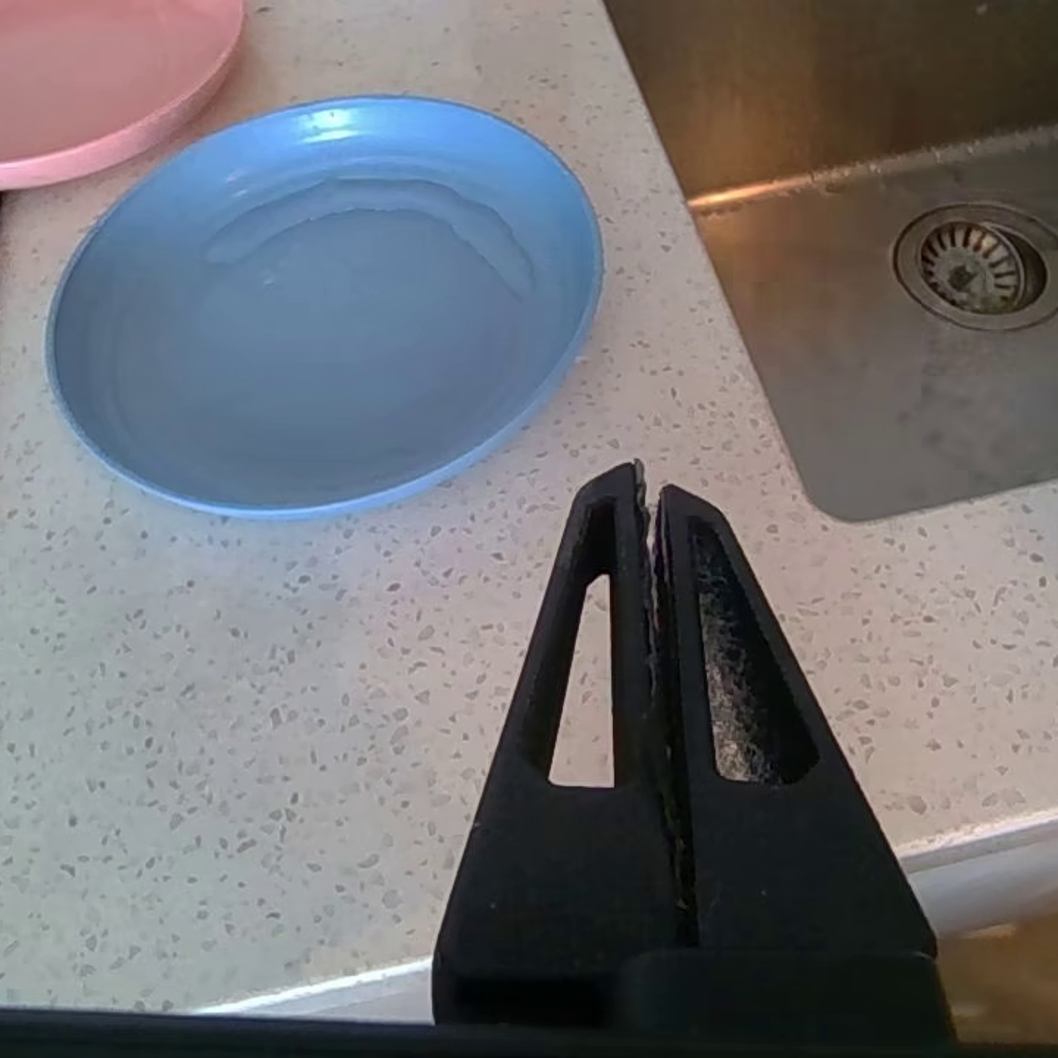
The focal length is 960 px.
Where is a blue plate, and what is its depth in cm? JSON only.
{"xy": [326, 299], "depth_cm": 37.7}
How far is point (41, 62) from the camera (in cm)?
47.2
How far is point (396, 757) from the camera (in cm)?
28.3
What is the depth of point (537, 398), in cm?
31.0
